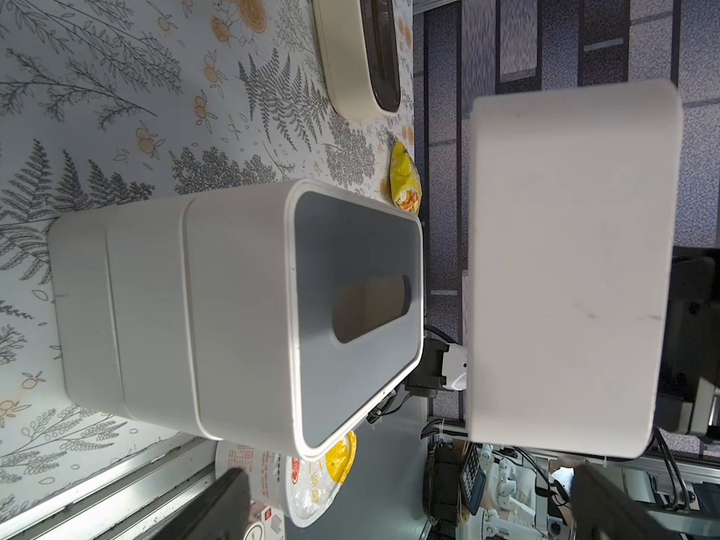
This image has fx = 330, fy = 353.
Only counting the approach direction, the floral cloth near (58, 102) is forward of the fingertip plane by 16.7 cm.
To line the gripper up with the floral cloth near (58, 102), it needs to move 21.1 cm left.
